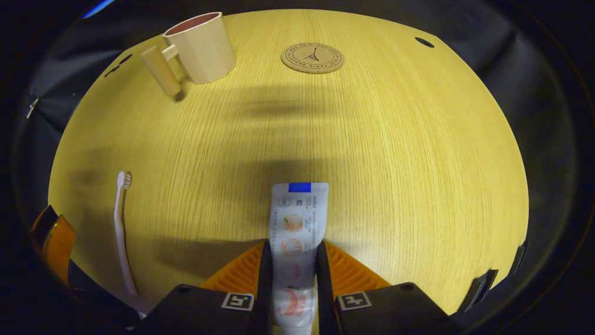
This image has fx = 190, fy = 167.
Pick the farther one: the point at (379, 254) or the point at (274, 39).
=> the point at (274, 39)
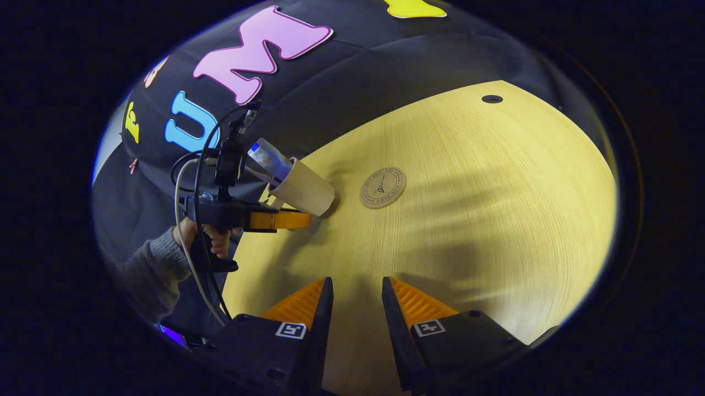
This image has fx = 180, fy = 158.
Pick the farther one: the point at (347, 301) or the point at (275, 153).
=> the point at (275, 153)
